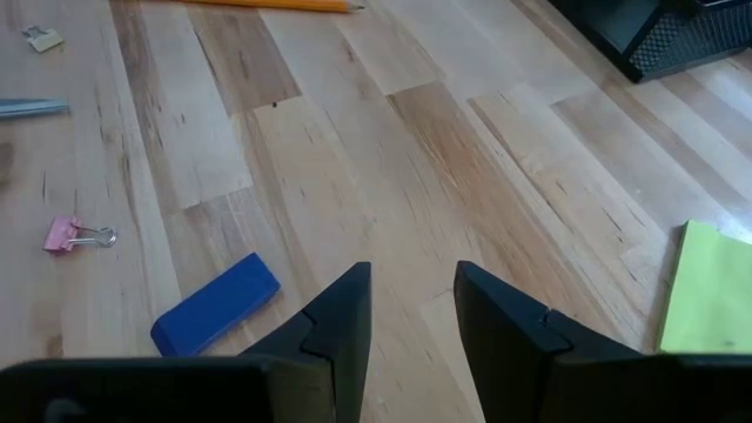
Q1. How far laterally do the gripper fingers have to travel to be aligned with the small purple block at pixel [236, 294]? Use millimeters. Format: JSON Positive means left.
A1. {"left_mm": 70}

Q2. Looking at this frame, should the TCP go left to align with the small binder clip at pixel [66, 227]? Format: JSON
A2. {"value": true}

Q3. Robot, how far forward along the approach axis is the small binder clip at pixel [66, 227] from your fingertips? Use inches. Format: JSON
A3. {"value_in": 2}

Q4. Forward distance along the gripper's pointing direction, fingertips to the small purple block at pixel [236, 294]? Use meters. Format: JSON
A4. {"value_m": 0.04}

